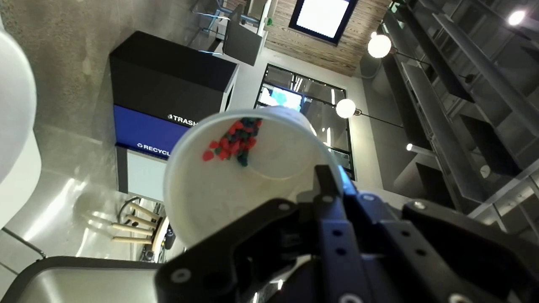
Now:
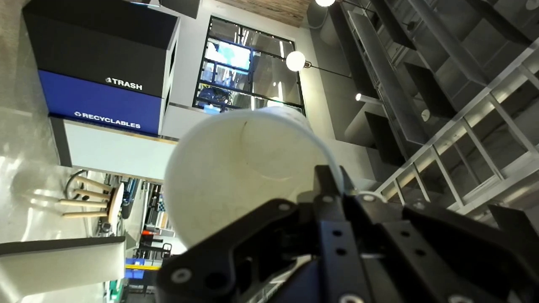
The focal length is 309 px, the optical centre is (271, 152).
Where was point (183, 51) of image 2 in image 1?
[238, 95]
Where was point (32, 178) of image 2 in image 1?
[93, 200]
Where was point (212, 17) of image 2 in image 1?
[268, 65]
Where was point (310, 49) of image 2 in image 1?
[361, 97]
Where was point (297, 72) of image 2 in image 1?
[347, 119]
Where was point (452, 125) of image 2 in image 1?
[516, 184]
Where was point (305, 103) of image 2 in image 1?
[352, 150]
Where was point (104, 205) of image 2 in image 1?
[150, 233]
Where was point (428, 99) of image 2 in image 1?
[487, 154]
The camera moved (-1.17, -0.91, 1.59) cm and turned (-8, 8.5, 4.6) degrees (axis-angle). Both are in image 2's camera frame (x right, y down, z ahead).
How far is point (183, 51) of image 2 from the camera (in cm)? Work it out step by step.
Same point in image 1: (238, 95)
Lens distortion: small
Without the rotation = (238, 95) rotated by (8, -8.5, -4.6) degrees = (182, 51)
Shift in x = 182 - 183 = -1 px, too small to triangulate
Depth ≈ 343.7 cm
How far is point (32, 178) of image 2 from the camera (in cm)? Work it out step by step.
Same point in image 1: (93, 200)
Lens distortion: small
Without the rotation = (93, 200) rotated by (8, -8.5, -4.6) degrees = (33, 176)
Shift in y = 176 - 178 = -2 px, too small to triangulate
Depth ≈ 193.7 cm
